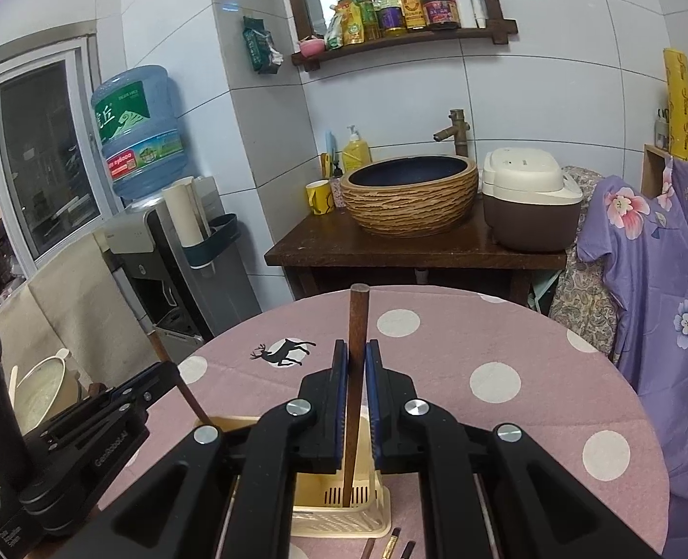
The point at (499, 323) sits 0.427 m from the camera.
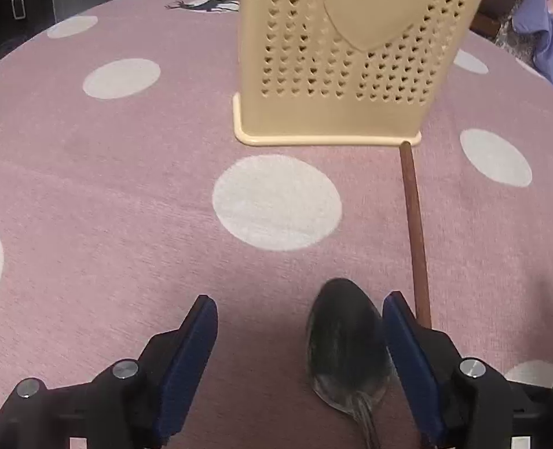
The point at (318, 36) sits 0.167 m from the camera.
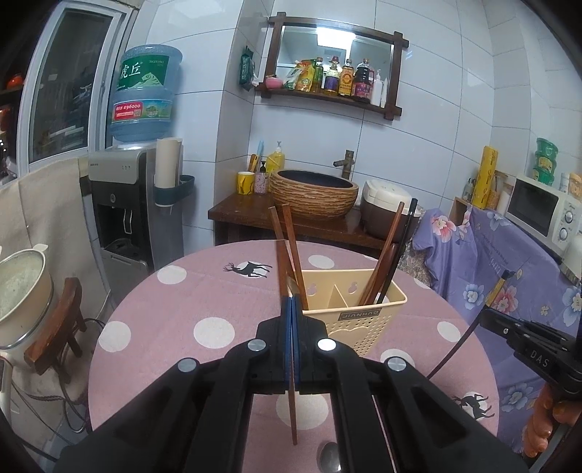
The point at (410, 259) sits 0.812 m from the camera.
